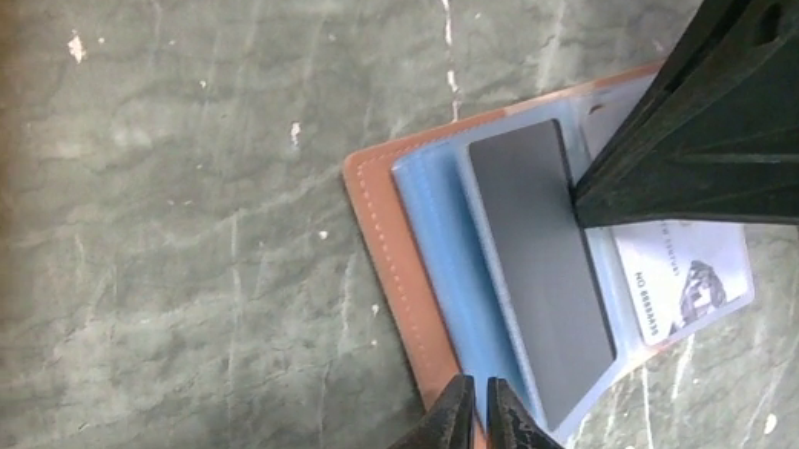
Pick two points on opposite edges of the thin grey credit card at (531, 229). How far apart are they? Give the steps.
Actual size ≈ 8.8 cm
Endpoints: (507, 133), (576, 405)
Size in the image = √((576 - 507)² + (405 - 133)²) = 281 px
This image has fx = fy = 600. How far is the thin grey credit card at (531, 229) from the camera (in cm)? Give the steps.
Distance = focal length · actual size / size in the image = 600 · 8.8 / 281 = 18.8 cm
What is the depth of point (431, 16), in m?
0.170
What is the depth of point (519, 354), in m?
0.178
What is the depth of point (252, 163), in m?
0.146
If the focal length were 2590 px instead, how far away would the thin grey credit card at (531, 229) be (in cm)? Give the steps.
Distance = focal length · actual size / size in the image = 2590 · 8.8 / 281 = 81.1 cm
